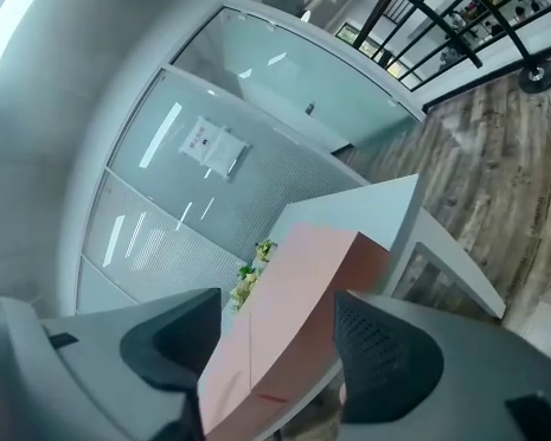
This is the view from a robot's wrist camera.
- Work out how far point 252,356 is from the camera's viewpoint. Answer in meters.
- 0.249 meters
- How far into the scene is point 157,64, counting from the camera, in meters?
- 1.113 meters
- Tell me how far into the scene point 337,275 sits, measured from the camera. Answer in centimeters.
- 19.6 centimeters
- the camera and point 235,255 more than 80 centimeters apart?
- yes
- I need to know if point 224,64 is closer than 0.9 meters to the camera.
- no
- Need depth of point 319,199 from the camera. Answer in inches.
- 24.1 inches
